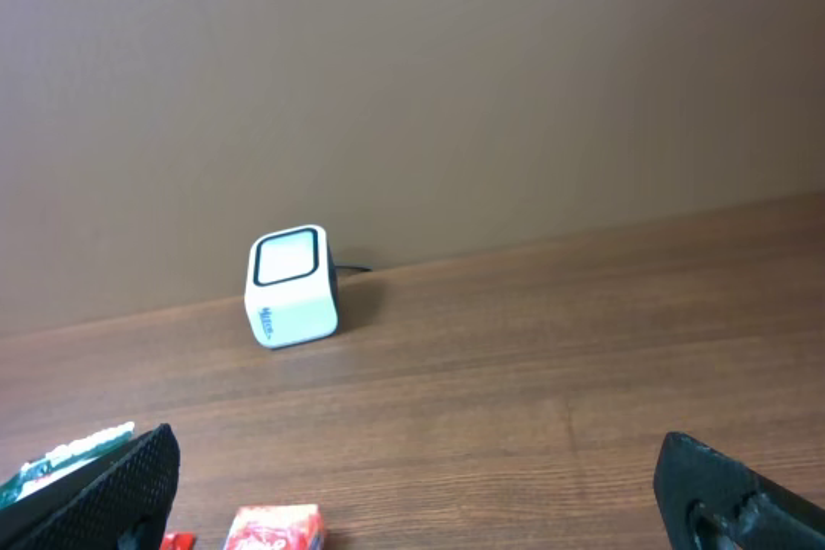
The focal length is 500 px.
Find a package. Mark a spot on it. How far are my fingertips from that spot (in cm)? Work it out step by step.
Where the fingertips would meet: pixel (416, 455), depth ~ 9.5 cm
Package: pixel (271, 527), depth ~ 26.3 cm
Ahead = object depth - fingertip depth = 26.3 - 9.5 = 16.8 cm
Right of the fingertips ~ -7.8 cm
Down from the fingertips ~ 10.1 cm
Straight-line distance = sqrt(ahead**2 + right**2 + down**2) = sqrt(16.8**2 + (-7.8)**2 + 10.1**2) = 21.1 cm
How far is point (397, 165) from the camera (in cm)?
58.9
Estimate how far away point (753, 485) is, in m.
0.070
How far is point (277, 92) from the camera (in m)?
0.557
